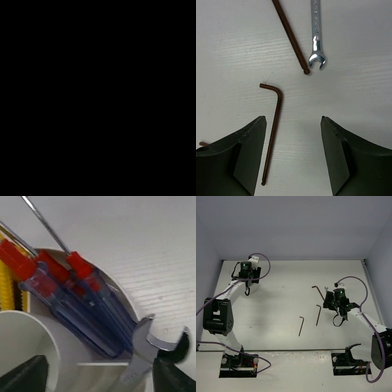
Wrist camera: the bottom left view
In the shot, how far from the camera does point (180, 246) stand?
0.260m

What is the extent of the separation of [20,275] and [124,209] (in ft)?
0.506

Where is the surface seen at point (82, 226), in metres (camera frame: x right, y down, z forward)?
(-0.014, -0.062, 0.288)

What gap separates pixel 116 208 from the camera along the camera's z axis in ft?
0.925

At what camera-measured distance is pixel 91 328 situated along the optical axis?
17.6cm

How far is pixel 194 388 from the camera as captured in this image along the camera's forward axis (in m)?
0.095

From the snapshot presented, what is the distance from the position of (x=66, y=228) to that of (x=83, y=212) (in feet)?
0.071

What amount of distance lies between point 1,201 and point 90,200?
94mm

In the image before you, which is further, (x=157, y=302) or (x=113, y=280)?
(x=157, y=302)

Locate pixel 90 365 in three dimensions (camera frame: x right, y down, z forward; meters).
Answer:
(-0.004, 0.043, 0.172)

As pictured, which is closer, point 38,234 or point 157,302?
point 157,302

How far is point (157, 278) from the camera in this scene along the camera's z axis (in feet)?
0.856

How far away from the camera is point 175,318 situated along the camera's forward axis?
25.0cm

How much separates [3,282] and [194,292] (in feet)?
0.508

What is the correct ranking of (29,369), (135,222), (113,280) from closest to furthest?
(29,369) < (113,280) < (135,222)

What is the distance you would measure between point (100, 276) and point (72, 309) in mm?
27

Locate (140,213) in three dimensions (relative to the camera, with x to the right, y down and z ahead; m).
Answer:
(0.039, -0.072, 0.275)

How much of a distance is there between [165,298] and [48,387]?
0.447ft

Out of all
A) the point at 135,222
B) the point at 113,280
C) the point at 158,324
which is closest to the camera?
the point at 113,280

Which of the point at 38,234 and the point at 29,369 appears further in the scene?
the point at 38,234

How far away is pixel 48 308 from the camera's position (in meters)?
0.168

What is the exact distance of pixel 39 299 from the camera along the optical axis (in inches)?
6.51

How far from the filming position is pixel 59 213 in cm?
29.7
